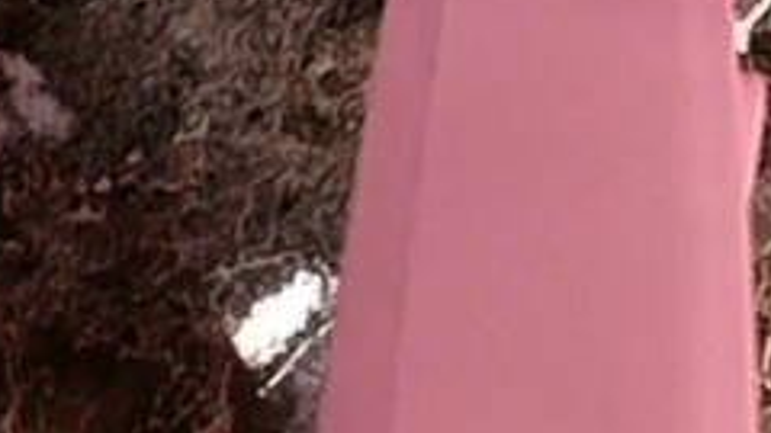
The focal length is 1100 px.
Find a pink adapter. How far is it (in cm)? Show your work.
Pixel: (550, 261)
Edges: (342, 280), (753, 291)
Span in pixels = sqrt((753 - 342)**2 + (291 - 280)**2) = 411 px
True span ~ 2.9 cm
Distance from the camera = focal length * true span / span in pixels = 1100 * 2.9 / 411 = 7.8 cm
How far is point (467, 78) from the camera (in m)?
0.087
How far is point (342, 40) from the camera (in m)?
0.210
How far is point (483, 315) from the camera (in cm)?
7.5
